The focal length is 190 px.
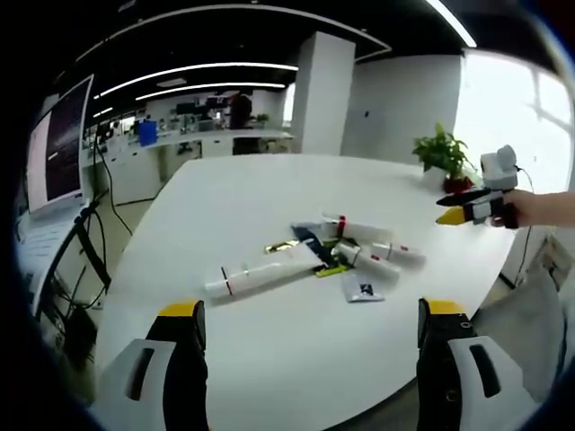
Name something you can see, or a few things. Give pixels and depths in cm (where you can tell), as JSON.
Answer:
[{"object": "monitor", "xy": [58, 148]}, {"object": "flat sachet", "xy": [361, 287], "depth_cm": 27.9}, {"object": "long white tube", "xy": [260, 272], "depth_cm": 25.9}, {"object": "white table", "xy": [269, 350], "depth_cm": 18.1}, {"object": "potted plant", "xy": [440, 153], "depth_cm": 80.2}]

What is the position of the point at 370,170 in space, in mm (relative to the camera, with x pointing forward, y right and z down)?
(999, 357, -288)

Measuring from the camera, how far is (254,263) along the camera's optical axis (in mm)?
268

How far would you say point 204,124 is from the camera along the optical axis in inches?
116.15

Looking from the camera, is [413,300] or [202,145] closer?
[413,300]

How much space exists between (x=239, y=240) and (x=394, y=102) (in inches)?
122.58

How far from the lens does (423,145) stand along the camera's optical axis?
89.0 cm

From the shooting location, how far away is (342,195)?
2.007ft

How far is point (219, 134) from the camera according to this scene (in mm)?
2258

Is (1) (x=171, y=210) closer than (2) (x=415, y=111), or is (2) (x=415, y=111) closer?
(1) (x=171, y=210)

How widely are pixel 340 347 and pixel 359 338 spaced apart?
0.098 ft

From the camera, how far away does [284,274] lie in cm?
27.7

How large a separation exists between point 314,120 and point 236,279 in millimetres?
2811

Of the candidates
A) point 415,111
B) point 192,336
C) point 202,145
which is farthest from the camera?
point 415,111

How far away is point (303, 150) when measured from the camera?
2.752m

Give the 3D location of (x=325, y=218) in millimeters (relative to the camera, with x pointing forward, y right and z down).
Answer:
(393, 39, -6)

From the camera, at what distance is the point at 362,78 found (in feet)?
8.973

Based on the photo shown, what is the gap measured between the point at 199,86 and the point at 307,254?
610.4cm
